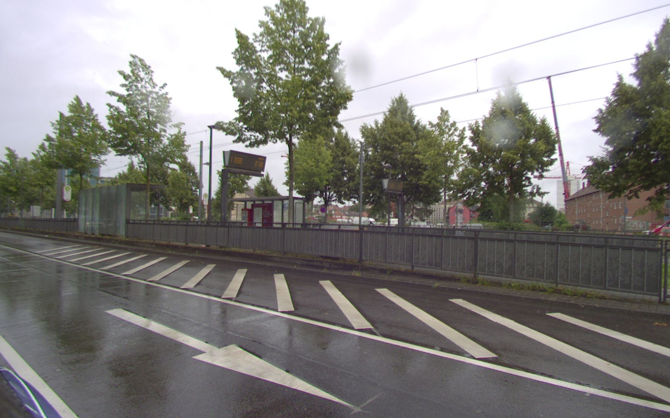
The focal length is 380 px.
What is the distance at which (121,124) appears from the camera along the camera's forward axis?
17847mm

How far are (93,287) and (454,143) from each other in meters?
16.6

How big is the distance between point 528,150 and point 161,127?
24.5 metres

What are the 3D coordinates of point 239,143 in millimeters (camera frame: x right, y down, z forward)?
(-3162, -2107, 12642)

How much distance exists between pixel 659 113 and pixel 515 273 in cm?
2152

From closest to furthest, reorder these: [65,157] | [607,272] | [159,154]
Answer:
[607,272]
[159,154]
[65,157]

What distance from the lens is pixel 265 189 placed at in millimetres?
49266

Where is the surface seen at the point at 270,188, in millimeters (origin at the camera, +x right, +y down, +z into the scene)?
(-8215, -2477, 48289)

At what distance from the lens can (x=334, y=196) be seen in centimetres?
4211

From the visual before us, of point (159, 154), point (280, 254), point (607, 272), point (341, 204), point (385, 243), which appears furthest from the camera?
point (341, 204)

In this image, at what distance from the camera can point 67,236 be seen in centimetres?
2422

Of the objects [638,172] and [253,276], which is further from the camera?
[638,172]

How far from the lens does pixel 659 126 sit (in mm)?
21065

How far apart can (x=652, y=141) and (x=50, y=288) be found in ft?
92.1

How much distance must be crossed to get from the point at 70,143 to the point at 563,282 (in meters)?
25.9

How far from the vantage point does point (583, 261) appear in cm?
638

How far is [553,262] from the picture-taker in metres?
6.67

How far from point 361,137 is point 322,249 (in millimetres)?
26740

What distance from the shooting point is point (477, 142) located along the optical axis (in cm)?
2955

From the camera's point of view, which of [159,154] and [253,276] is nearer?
[253,276]

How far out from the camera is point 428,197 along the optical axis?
114ft

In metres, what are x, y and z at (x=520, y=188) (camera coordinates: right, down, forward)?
(14.93, -1.58, 30.61)

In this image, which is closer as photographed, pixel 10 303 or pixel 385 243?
pixel 10 303
